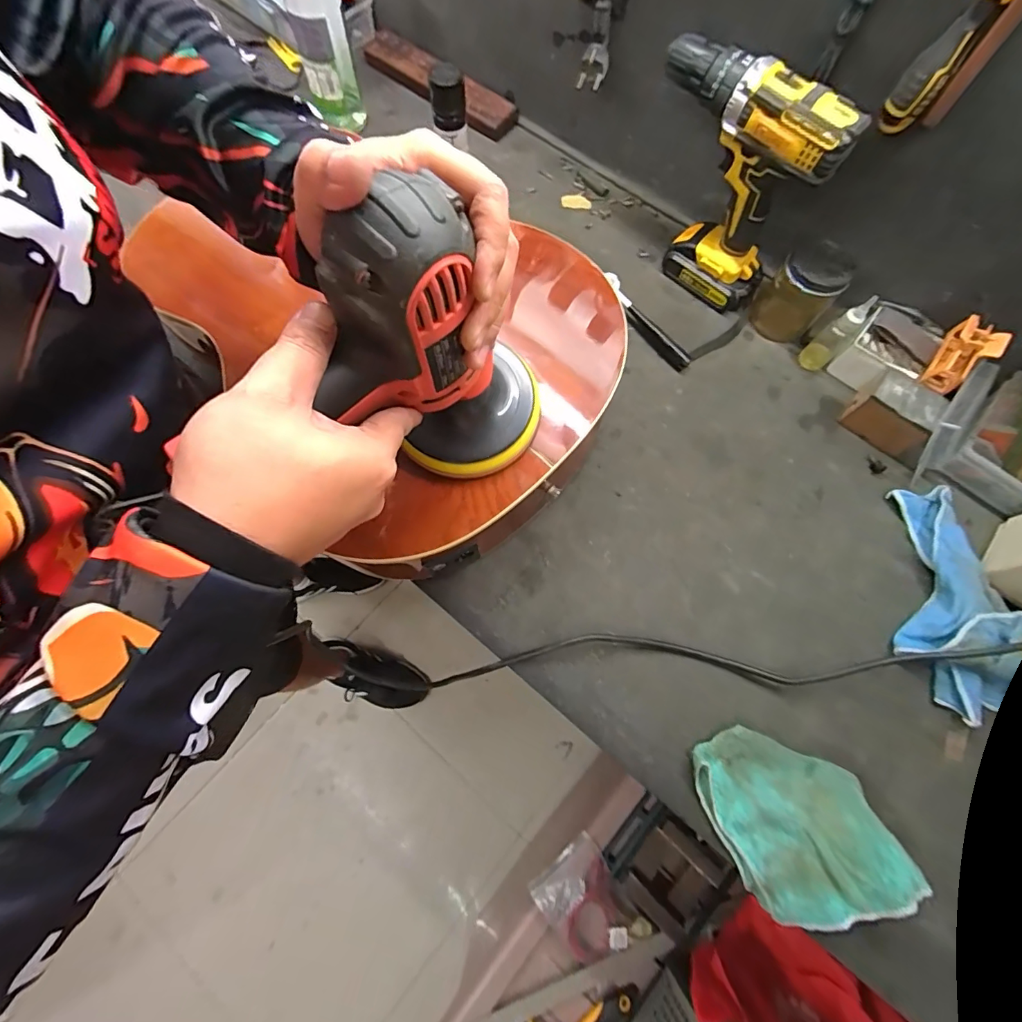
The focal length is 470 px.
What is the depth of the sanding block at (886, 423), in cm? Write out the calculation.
Opposite edges: (857, 391), (930, 437)
Actual size ≈ 9.3 cm
Size in the image = √((930 - 857)² + (437 - 391)²) = 86 px
Distance = focal length × actual size / size in the image = 470 × 9.3 / 86 = 50.8 cm
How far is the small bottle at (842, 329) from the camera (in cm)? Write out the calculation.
Opposite edges: (801, 368), (878, 297)
Actual size ≈ 11.6 cm
Size in the image = √((878 - 801)² + (368 - 297)²) = 105 px
Distance = focal length × actual size / size in the image = 470 × 11.6 / 105 = 51.9 cm
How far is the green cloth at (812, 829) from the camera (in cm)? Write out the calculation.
Opposite edges: (728, 728), (863, 923)
Actual size ≈ 19.8 cm
Size in the image = √((863 - 728)² + (923 - 728)²) = 237 px
Distance = focal length × actual size / size in the image = 470 × 19.8 / 237 = 39.3 cm
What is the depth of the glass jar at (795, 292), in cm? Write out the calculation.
Opposite edges: (841, 249), (760, 336)
Actual size ≈ 13.7 cm
Size in the image = √((841 - 760)² + (336 - 249)²) = 119 px
Distance = focal length × actual size / size in the image = 470 × 13.7 / 119 = 54.1 cm
